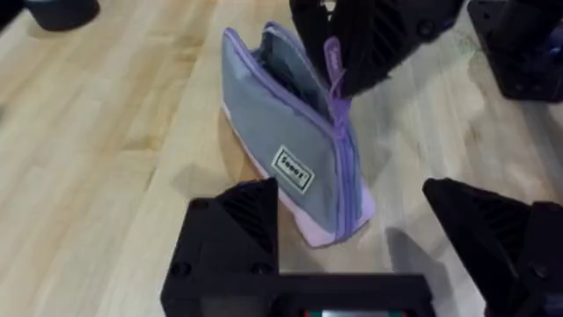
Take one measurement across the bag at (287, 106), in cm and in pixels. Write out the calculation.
Actual span ~ 22.2 cm
Opposite edges: (269, 22), (318, 245)
Span in the image = sqrt((318 - 269)**2 + (245 - 22)**2) = 228 px
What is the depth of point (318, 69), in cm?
18.7
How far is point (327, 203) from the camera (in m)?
0.245
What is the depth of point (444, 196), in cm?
18.0
